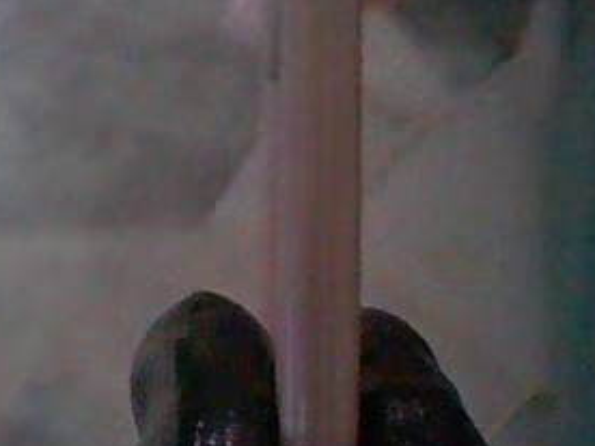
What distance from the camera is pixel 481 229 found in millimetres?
840

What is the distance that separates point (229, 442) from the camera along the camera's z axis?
66 mm

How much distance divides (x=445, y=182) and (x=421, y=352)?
0.78 metres

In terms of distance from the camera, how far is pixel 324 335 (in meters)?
0.07

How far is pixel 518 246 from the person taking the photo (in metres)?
0.84

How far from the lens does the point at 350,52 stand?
0.238 feet

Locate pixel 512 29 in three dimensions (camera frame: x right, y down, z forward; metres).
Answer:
(0.216, -0.196, 0.930)

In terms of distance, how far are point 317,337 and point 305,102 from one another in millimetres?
19

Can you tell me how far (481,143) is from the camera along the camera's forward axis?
34.48 inches

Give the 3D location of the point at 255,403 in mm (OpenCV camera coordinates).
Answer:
(-4, 15, 70)

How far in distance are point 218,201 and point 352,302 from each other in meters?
0.71

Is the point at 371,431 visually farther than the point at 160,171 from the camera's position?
No

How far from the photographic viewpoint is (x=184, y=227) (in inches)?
29.85

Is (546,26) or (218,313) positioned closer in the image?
(218,313)

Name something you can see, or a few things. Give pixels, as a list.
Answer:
- thin pink hanger [313,113]

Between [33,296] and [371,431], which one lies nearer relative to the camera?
[371,431]

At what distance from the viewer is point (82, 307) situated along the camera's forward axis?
2.320 ft
